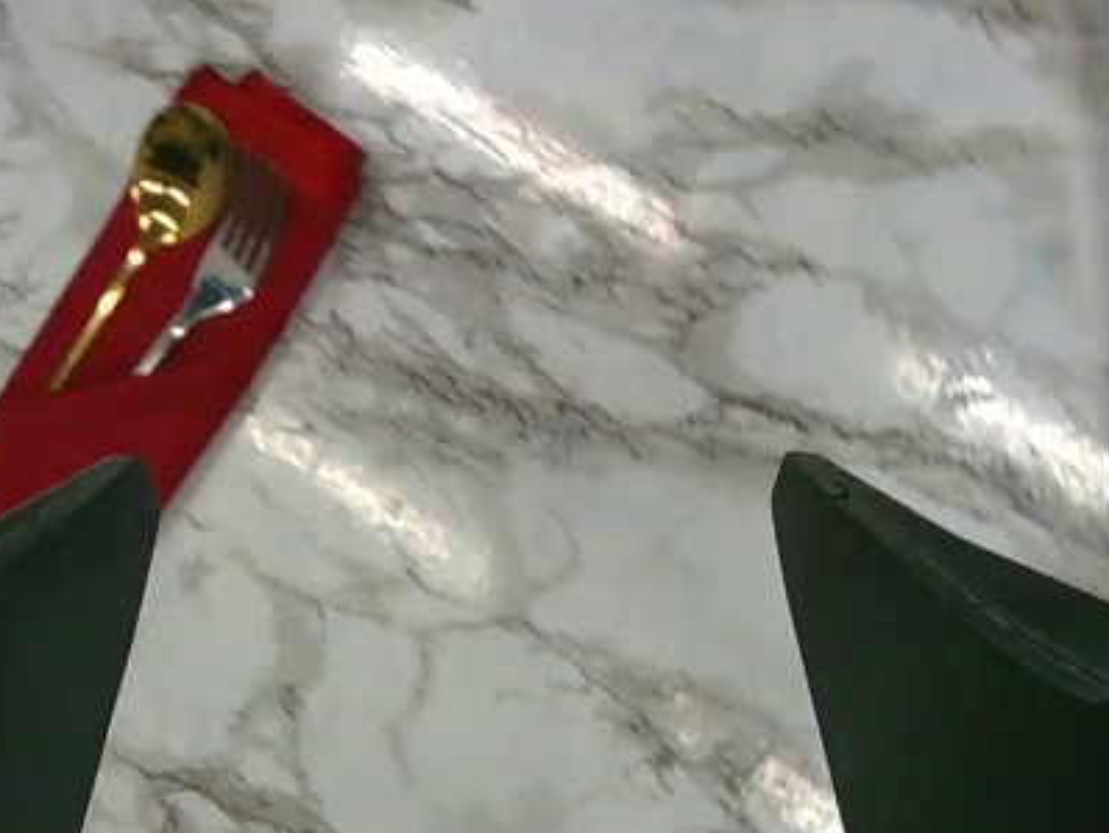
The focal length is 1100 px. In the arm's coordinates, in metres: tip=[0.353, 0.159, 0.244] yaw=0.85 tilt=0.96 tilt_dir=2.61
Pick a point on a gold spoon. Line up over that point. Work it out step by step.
Gold spoon: at (182, 171)
Going straight down, the gripper lands at: (665, 437)
Offset right in the picture ≈ -0.170 m
Offset up in the picture ≈ 0.096 m
Picture right, in the arm's axes = (cos(yaw), sin(yaw)) = (cos(0.85), sin(0.85)) = (0.660, 0.751)
Picture up, in the arm's axes = (-sin(yaw), cos(yaw)) = (-0.751, 0.660)
Move = offset right · picture right + offset up · picture up = -0.170 · (0.660, 0.751) + 0.096 · (-0.751, 0.660) = (-0.184, -0.064) m
Goal = tip + move = (0.353, 0.159) + (-0.184, -0.064) = (0.169, 0.095) m
Length of the move = √((-0.184)² + (-0.064)²) = 0.195 m
Lined up before the move (within 0.02 m)? 0.195 ≥ 0.02, so no
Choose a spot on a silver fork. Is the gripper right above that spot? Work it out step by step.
Silver fork: at (227, 277)
Going straight down, the gripper lands at: (665, 437)
Offset right in the picture ≈ -0.155 m
Offset up in the picture ≈ 0.058 m
Picture right, in the arm's axes = (cos(yaw), sin(yaw)) = (cos(0.85), sin(0.85)) = (0.660, 0.751)
Picture up, in the arm's axes = (-sin(yaw), cos(yaw)) = (-0.751, 0.660)
Move = offset right · picture right + offset up · picture up = -0.155 · (0.660, 0.751) + 0.058 · (-0.751, 0.660) = (-0.146, -0.078) m
Goal = tip + move = (0.353, 0.159) + (-0.146, -0.078) = (0.207, 0.081) m
Length of the move = √((-0.146)² + (-0.078)²) = 0.166 m
Lined up (within 0.02 m)? 0.166 ≥ 0.02, so no
